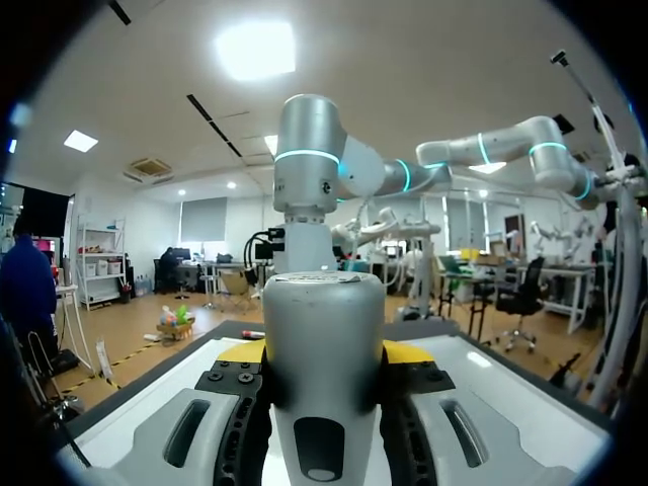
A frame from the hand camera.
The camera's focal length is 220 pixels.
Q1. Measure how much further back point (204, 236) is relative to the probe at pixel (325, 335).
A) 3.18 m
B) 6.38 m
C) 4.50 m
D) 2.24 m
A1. C

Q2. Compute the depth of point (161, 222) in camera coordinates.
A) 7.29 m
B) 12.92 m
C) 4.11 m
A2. C

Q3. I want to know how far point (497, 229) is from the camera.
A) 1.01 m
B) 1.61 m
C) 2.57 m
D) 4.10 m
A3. D

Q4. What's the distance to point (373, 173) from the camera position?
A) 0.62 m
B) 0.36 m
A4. B

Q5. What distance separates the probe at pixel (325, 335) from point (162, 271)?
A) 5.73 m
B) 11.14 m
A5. A

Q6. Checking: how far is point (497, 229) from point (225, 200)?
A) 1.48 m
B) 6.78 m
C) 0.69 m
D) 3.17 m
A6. B

